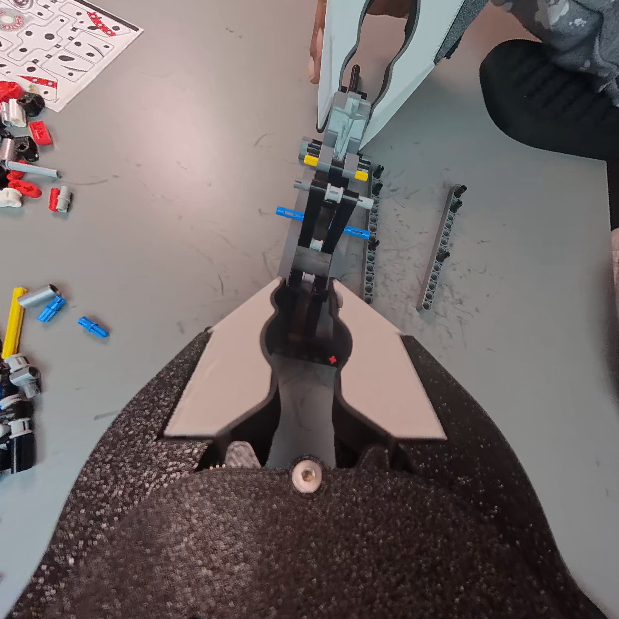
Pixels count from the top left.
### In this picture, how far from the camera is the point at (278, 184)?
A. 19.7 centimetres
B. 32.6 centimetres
A

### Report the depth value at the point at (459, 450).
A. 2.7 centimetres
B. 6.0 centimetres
B

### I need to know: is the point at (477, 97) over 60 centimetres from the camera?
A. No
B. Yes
A

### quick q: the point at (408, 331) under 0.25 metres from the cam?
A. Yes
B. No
A

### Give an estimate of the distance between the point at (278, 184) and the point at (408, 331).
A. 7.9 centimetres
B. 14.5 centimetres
B

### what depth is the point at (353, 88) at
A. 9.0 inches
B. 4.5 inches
A

